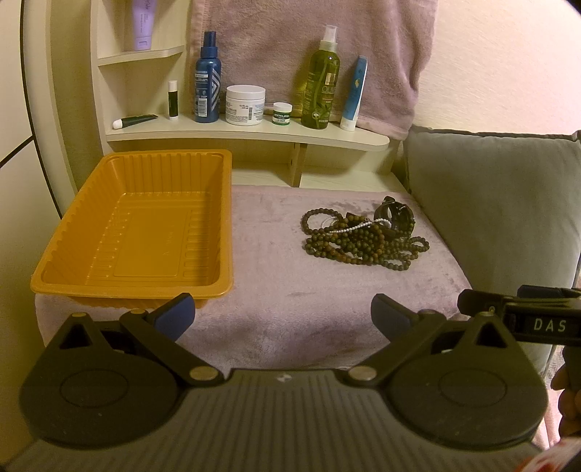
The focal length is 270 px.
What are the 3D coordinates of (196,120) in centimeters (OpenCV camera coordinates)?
(-14.3, -18.0, 40.9)

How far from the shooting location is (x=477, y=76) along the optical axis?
17.59 inches

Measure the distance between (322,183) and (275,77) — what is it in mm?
215

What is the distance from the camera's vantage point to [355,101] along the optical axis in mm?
420

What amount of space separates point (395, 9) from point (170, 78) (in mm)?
410

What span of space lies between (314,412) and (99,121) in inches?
18.44

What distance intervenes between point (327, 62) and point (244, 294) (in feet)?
1.173

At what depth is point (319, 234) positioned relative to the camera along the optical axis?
1.225ft

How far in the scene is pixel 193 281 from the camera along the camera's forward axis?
1.017ft

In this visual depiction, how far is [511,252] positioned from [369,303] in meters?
0.242

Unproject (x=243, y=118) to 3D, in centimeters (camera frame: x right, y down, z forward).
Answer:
(-6.4, -17.5, 40.1)

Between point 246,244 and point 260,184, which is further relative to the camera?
point 260,184

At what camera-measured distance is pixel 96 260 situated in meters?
0.305

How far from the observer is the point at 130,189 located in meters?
0.398

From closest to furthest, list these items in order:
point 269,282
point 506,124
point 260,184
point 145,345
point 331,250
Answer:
point 145,345 < point 269,282 < point 331,250 < point 260,184 < point 506,124

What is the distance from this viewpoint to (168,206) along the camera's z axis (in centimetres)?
39.7

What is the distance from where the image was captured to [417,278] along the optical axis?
349mm

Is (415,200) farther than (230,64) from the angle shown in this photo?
Yes

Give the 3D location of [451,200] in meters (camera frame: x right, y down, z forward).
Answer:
(0.282, -0.049, 0.397)

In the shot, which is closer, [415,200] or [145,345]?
[145,345]

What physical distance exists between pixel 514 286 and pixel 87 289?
21.37 inches

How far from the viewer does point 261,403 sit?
0.159ft

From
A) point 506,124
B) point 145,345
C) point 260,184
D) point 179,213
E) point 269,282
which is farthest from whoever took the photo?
point 506,124
